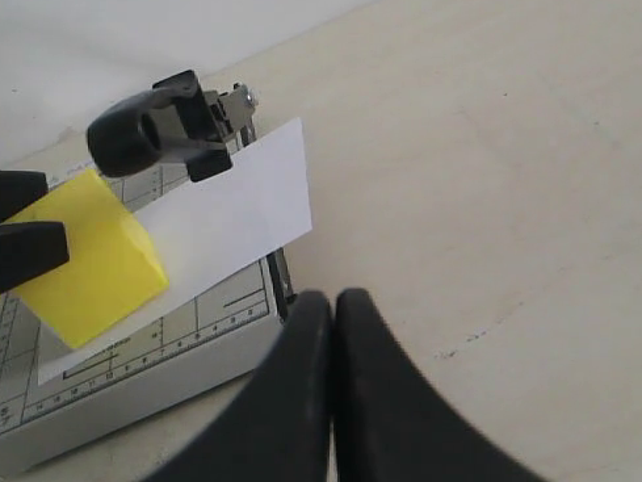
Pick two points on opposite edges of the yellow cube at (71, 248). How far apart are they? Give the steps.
Physical size ≈ 8.0 cm
Edge pixels: (39, 201), (121, 320)
Size in the image = sqrt((121 - 39)^2 + (320 - 201)^2) = 145 px
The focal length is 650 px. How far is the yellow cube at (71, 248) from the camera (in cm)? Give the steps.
Depth = focal length * physical size / size in the image = 650 * 8.0 / 145 = 35.9 cm
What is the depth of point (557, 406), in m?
0.279
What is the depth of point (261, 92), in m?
0.571
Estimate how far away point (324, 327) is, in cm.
9.9
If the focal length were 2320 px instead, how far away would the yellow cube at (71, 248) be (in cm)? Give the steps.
Depth = focal length * physical size / size in the image = 2320 * 8.0 / 145 = 128.0 cm
